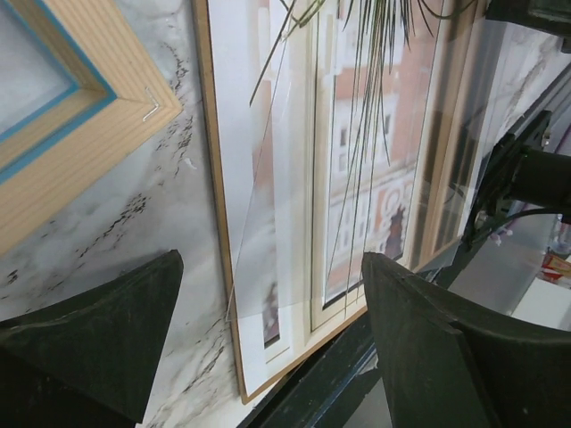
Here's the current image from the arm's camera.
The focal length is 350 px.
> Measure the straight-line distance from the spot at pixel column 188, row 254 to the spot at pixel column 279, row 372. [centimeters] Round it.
12 cm
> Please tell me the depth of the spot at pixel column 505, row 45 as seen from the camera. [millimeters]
300 mm
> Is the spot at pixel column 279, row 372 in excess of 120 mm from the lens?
yes
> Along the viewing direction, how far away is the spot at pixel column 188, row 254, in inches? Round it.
6 in
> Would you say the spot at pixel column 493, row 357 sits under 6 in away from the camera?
yes
